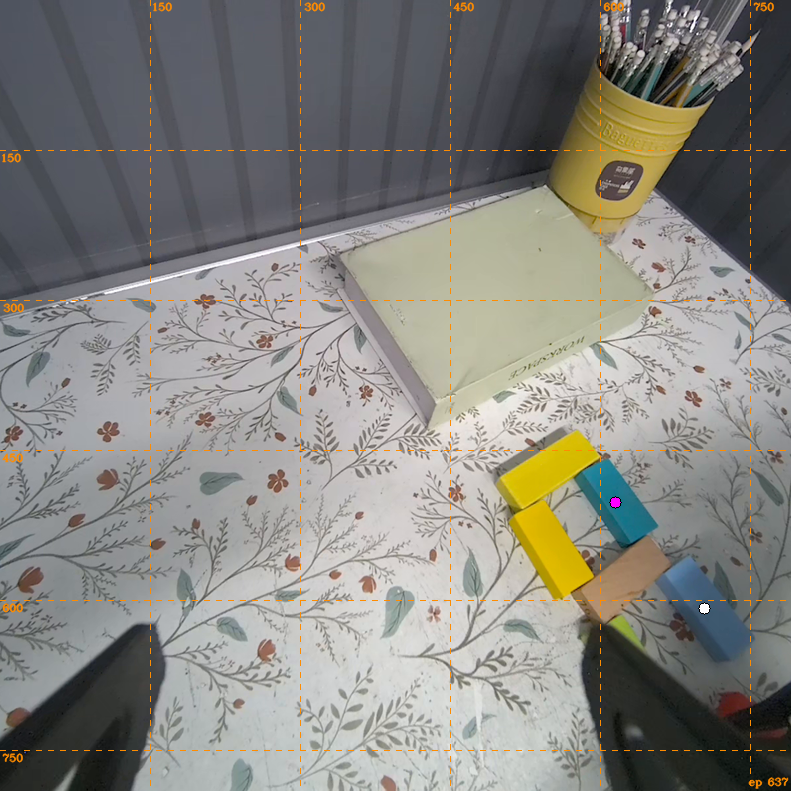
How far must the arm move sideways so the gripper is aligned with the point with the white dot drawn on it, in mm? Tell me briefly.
Probably 237 mm right.

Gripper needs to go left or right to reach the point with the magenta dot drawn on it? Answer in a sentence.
Pretty sure it's right.

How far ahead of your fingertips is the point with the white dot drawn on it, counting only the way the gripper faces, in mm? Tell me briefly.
Approx. 153 mm.

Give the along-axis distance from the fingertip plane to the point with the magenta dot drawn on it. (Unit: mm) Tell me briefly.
About 214 mm, forward only.

